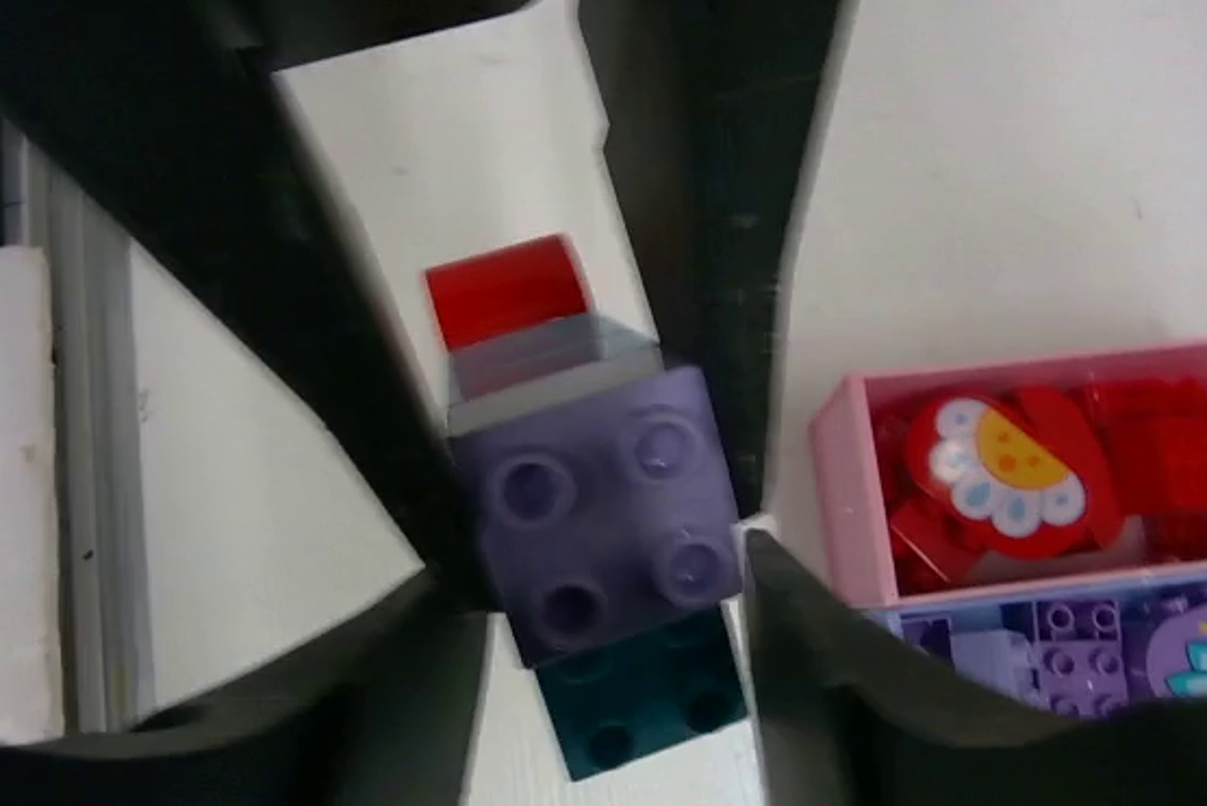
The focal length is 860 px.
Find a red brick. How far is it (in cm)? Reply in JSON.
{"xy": [502, 292], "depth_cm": 18.1}
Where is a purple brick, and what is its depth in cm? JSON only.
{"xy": [589, 513], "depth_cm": 10.4}
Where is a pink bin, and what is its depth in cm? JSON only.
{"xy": [849, 481], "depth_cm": 28.5}
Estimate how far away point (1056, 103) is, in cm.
37.3
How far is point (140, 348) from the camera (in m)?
0.346
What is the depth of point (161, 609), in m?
0.325
